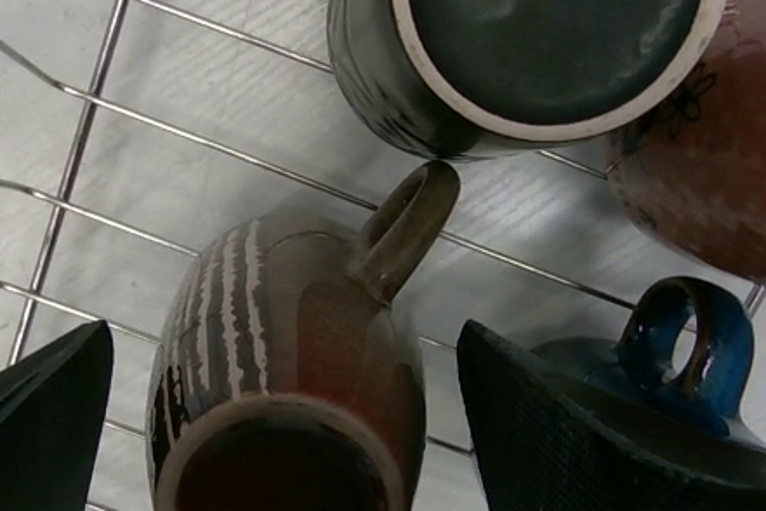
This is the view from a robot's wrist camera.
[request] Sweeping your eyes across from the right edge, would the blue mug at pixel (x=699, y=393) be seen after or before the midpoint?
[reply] before
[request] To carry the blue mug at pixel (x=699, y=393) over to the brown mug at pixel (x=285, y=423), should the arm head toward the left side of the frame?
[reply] yes
